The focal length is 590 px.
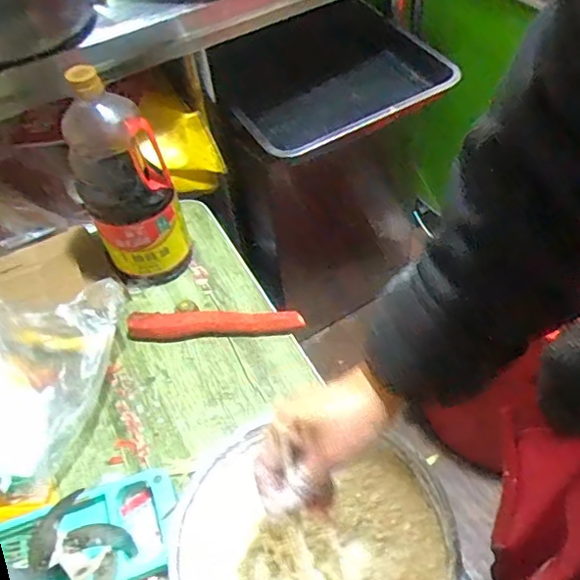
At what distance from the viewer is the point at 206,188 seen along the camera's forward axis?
1078mm

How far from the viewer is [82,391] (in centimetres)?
68.4

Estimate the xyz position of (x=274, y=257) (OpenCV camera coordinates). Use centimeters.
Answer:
(-3.4, -7.5, 134.3)

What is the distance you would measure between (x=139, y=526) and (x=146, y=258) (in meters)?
0.365

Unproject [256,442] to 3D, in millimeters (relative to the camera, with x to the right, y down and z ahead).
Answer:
(-32, 144, 559)

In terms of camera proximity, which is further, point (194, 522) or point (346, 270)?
point (346, 270)

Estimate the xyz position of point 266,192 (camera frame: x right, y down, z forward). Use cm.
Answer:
(-4.5, -19.0, 115.1)

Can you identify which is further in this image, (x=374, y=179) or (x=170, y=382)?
(x=374, y=179)

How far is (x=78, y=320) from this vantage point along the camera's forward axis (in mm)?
702

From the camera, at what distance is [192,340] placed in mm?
791

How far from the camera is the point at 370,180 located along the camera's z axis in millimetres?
1303

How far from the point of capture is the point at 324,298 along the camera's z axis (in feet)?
4.968

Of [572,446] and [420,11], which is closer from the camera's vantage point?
[572,446]

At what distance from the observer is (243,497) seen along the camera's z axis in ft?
1.779

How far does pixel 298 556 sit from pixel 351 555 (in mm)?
45

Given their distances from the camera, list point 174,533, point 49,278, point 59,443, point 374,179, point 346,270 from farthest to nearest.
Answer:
point 346,270 > point 374,179 > point 49,278 > point 59,443 > point 174,533

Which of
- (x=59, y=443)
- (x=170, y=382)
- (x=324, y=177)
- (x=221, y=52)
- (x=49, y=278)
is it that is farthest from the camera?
(x=324, y=177)

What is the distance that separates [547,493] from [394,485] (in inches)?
7.19

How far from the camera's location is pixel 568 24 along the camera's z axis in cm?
27.0

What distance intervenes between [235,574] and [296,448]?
0.190 m

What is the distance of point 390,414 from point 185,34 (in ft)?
2.787

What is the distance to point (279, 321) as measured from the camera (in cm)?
76.8

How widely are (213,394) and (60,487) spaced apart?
0.651 ft
